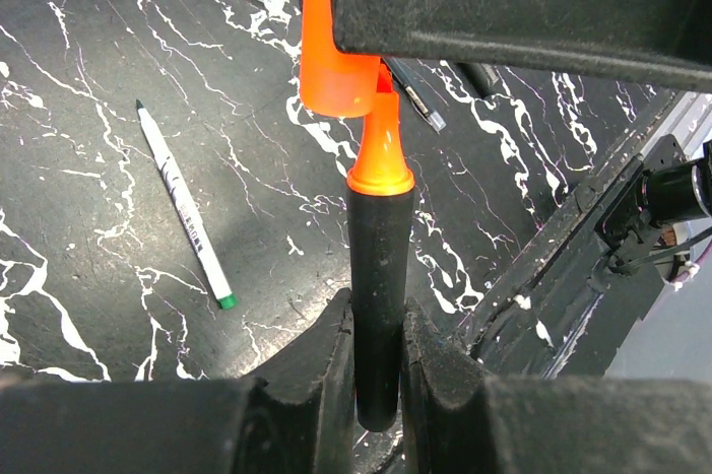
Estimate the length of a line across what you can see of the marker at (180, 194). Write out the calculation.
Actual size: about 13.5 cm
Edge pixels: (138, 100), (230, 307)
Apparent size = sqrt((230 - 138)^2 + (307 - 100)^2) = 227 px
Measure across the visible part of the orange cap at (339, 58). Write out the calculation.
Actual size: about 1.5 cm
Edge pixels: (301, 57), (378, 60)
Apparent size = sqrt((378 - 301)^2 + (60 - 57)^2) = 77 px
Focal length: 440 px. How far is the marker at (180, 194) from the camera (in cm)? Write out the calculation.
Distance = focal length * actual size / apparent size = 440 * 13.5 / 227 = 26.2 cm
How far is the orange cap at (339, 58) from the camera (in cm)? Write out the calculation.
Distance = focal length * actual size / apparent size = 440 * 1.5 / 77 = 8.6 cm
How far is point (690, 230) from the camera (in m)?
0.53
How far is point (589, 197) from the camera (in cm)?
45.3
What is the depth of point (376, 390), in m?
0.12
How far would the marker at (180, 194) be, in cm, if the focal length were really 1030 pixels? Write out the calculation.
Distance = focal length * actual size / apparent size = 1030 * 13.5 / 227 = 61.3 cm
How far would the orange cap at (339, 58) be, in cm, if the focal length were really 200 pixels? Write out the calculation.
Distance = focal length * actual size / apparent size = 200 * 1.5 / 77 = 3.9 cm
